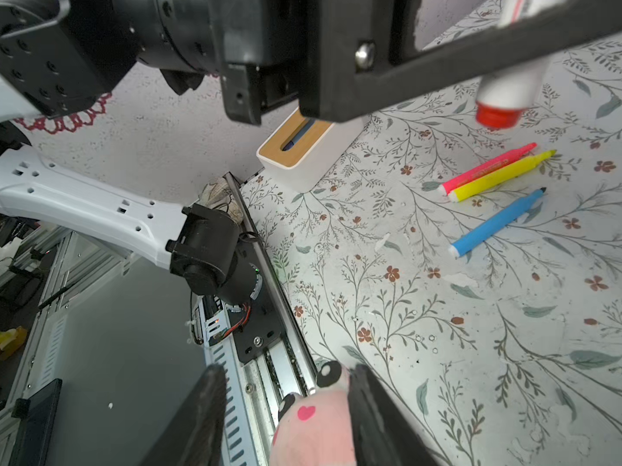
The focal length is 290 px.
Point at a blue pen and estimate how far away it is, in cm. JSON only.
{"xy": [489, 228], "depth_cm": 32.3}
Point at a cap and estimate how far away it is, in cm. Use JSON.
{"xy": [495, 117], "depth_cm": 9.6}
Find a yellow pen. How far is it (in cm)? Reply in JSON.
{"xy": [530, 162], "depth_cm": 34.6}
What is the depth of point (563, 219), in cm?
30.4
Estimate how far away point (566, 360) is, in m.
0.244
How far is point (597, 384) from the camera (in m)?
0.227
